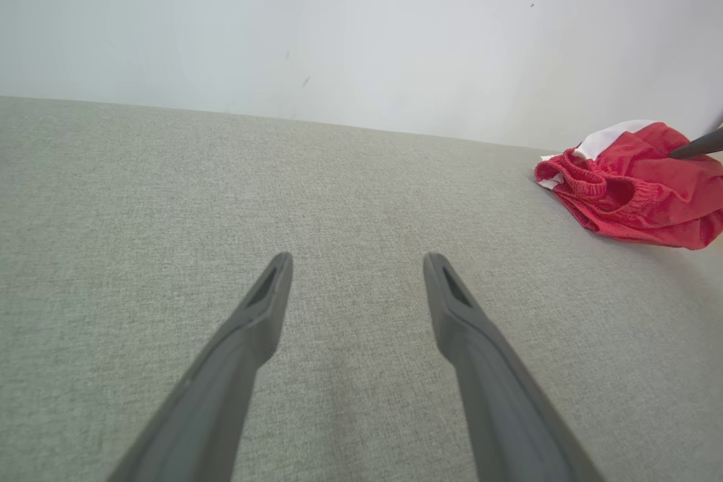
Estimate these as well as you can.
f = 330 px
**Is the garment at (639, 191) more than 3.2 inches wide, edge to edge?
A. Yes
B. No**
A. Yes

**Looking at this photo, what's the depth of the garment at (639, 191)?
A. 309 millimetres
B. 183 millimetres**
A. 309 millimetres

